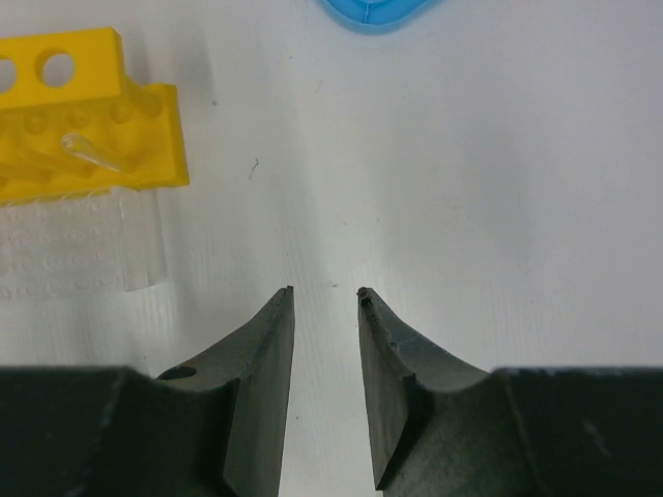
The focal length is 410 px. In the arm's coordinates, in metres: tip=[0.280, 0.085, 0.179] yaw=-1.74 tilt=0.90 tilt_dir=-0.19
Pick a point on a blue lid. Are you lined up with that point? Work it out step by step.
Blue lid: pixel (369, 16)
Going straight down, the gripper lands at: (323, 273)
Offset right in the image ~ 0.036 m
Offset up in the image ~ 0.202 m
Image right, in the arm's axes = (cos(yaw), sin(yaw)) = (cos(-1.74), sin(-1.74)) = (-0.168, -0.986)
Image up, in the arm's axes = (-sin(yaw), cos(yaw)) = (0.986, -0.168)
Move = offset right * image right + offset up * image up = 0.036 * (-0.168, -0.986) + 0.202 * (0.986, -0.168) = (0.193, -0.069) m
Goal = tip + move = (0.280, 0.085) + (0.193, -0.069) = (0.473, 0.016) m
Length of the move = sqrt(0.193**2 + (-0.069)**2) = 0.205 m
Lined up (within 0.02 m)? 0.205 >= 0.02, so no
